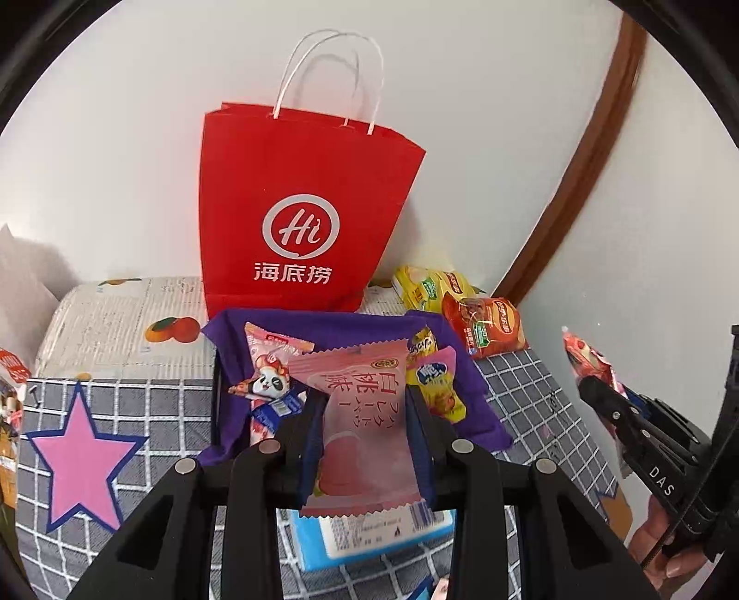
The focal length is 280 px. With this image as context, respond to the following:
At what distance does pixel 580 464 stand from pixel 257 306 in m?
0.57

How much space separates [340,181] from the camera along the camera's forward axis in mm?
260

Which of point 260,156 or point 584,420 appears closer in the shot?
point 260,156

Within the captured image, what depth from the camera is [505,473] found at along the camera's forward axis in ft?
0.23

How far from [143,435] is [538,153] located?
0.77m

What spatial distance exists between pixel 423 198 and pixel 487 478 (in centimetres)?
46.1

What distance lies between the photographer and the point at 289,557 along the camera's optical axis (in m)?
0.18

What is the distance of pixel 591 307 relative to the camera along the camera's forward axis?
501mm

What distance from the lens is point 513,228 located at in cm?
56.7

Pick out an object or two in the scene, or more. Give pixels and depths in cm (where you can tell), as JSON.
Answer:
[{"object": "purple cloth", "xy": [481, 416], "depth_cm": 33.2}, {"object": "yellow chip bag", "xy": [430, 286], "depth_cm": 47.6}, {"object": "orange chip bag", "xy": [485, 328], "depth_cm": 44.9}, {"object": "pink peach-flavour snack packet", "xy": [365, 416], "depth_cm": 10.2}, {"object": "blue box", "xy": [370, 536], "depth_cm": 17.4}, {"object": "pink star", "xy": [79, 462]}]

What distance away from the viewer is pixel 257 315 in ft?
1.12

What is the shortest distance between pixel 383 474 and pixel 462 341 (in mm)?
362

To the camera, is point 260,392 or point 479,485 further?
point 260,392

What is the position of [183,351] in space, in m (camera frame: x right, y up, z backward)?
(-0.228, -0.038, -0.302)

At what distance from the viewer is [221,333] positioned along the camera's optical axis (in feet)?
0.98

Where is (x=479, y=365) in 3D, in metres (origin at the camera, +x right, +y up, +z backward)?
(0.189, -0.073, -0.440)

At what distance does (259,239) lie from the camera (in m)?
0.28

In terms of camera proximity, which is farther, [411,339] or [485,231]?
[485,231]
